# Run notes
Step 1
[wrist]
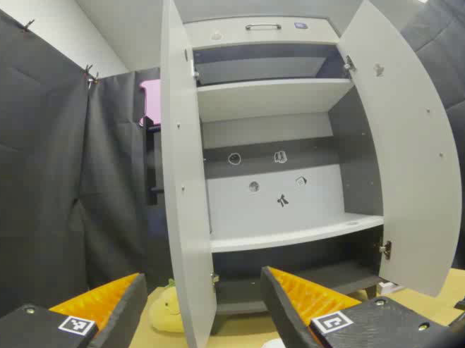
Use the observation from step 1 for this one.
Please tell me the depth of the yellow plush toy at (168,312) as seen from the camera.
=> The yellow plush toy at (168,312) sits about 51.8 cm away.
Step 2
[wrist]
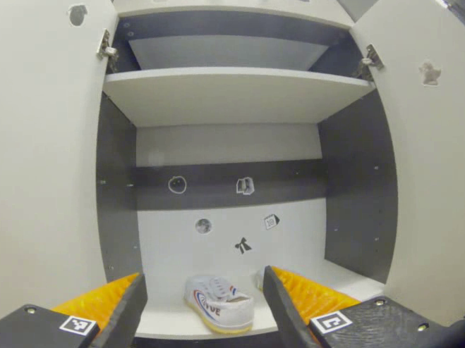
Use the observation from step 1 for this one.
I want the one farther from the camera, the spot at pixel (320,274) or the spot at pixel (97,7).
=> Probably the spot at pixel (97,7).
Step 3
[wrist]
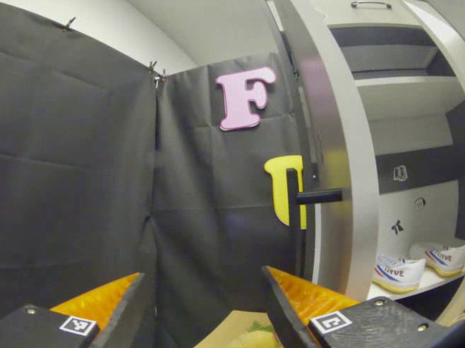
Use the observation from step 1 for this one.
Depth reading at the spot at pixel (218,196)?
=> I'd say 75.8 cm.
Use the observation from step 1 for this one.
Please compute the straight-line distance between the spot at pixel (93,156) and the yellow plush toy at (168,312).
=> Best guess: 74.6 cm.
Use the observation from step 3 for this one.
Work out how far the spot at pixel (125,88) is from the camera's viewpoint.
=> Looks like 95.1 cm.
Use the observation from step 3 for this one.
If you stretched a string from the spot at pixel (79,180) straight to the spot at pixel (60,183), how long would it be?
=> Roughly 7.8 cm in a straight line.
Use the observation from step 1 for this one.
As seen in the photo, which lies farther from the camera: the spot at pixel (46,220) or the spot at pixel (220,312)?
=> It would be the spot at pixel (46,220).
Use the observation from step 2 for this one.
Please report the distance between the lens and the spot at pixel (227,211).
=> Estimated at 58.6 cm.
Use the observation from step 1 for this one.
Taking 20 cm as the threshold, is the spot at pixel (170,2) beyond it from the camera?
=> Yes
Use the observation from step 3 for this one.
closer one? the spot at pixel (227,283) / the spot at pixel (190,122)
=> The spot at pixel (227,283) is nearer.
